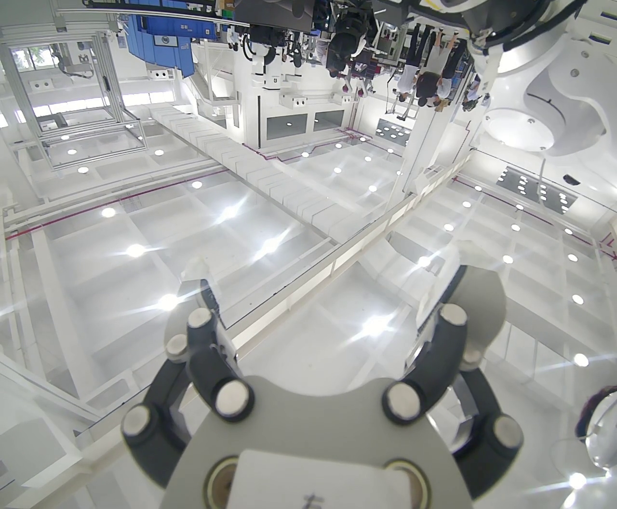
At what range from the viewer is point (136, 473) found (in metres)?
1.71

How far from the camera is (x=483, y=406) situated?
0.07 metres

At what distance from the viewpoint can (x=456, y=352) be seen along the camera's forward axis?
0.234 feet
